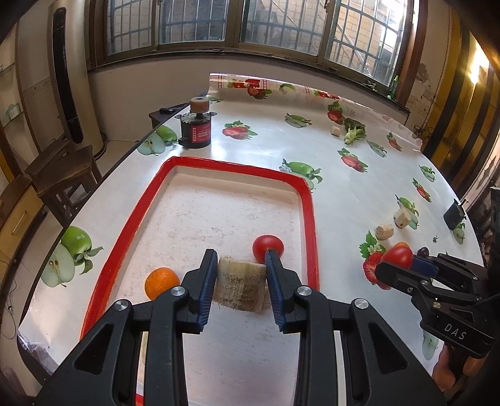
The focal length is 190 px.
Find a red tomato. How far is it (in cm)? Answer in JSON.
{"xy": [264, 243], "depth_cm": 19.1}
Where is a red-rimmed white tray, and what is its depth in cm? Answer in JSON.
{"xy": [198, 203], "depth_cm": 25.0}
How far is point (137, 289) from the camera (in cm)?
16.6
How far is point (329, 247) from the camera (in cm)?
22.6
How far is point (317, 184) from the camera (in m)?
0.305
